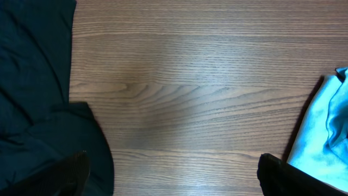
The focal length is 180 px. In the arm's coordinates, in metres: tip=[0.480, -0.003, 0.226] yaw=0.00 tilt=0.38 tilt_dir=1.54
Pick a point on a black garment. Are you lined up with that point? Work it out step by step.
Black garment: at (33, 81)
Where the gripper would land: (172, 107)
Gap right in the picture ≈ -0.248 m
Gap up in the picture ≈ 0.044 m
Picture right, in the arm's axes = (cos(yaw), sin(yaw)) = (cos(0.00), sin(0.00)) = (1.000, 0.000)
Picture up, in the arm's axes = (-sin(yaw), cos(yaw)) = (0.000, 1.000)
Move = gap right · picture right + gap up · picture up = -0.248 · (1.000, 0.000) + 0.044 · (0.000, 1.000) = (-0.248, 0.044) m
Goal = tip + move = (0.480, -0.003) + (-0.248, 0.044) = (0.232, 0.041) m
Distance to move = √((-0.248)² + 0.044²) = 0.252 m
Lined up (within 0.02 m)? 0.252 ≥ 0.02, so no
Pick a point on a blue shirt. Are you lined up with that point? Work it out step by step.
Blue shirt: at (326, 136)
Where the gripper would land: (172, 107)
Gap right in the picture ≈ 0.278 m
Gap up in the picture ≈ -0.050 m
Picture right, in the arm's axes = (cos(yaw), sin(yaw)) = (cos(0.00), sin(0.00)) = (1.000, 0.000)
Picture up, in the arm's axes = (-sin(yaw), cos(yaw)) = (0.000, 1.000)
Move = gap right · picture right + gap up · picture up = 0.278 · (1.000, 0.000) + (-0.050) · (0.000, 1.000) = (0.278, -0.050) m
Goal = tip + move = (0.480, -0.003) + (0.278, -0.050) = (0.758, -0.053) m
Distance to move = √(0.278² + (-0.050)²) = 0.282 m
Lined up (within 0.02 m)? 0.282 ≥ 0.02, so no
